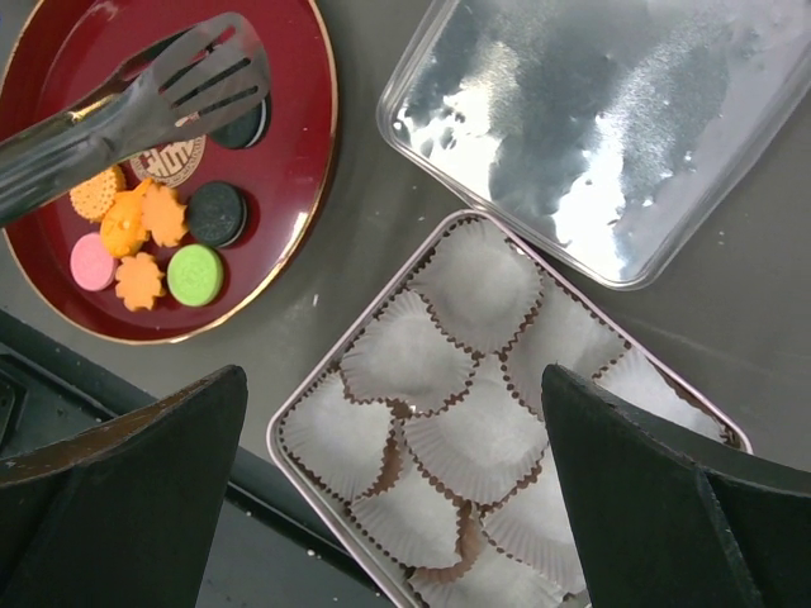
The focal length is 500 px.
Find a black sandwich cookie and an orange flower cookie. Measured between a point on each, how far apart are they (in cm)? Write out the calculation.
Black sandwich cookie: pixel (218, 208), depth ≈ 33.9 cm
Orange flower cookie: pixel (140, 278), depth ≈ 35.7 cm
Difference in the image plane ≈ 7.9 cm
Depth difference = 35.7 - 33.9 = 1.8 cm
Straight-line distance = √(difference in the image plane² + depth difference²) = √(7.9² + 1.8²) = 8.1 cm
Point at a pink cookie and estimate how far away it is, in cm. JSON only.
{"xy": [94, 266], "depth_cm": 38.0}
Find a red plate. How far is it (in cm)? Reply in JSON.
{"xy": [89, 34], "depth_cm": 39.4}
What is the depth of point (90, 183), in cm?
37.5
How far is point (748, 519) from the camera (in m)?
0.062
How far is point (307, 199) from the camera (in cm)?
33.2
